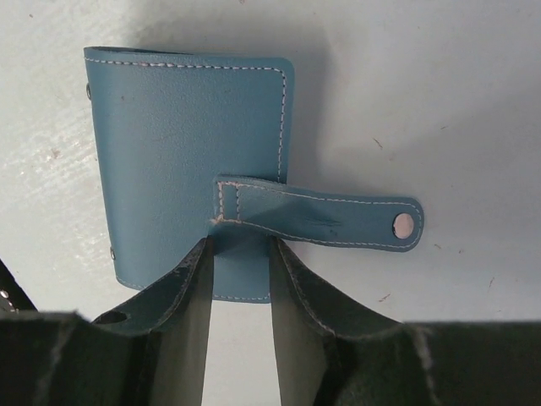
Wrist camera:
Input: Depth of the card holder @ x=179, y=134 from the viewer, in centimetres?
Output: It's roughly 12.7 cm from the lens.
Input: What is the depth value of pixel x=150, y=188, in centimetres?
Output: Depth: 13.9 cm.
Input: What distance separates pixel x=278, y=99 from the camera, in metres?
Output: Roughly 0.119 m.
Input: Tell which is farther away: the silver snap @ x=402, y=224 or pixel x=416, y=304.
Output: pixel x=416, y=304
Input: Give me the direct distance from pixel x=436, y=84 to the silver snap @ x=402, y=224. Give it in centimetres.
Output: I get 4.9 cm.
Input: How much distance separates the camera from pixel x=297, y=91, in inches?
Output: It's 5.4 in away.
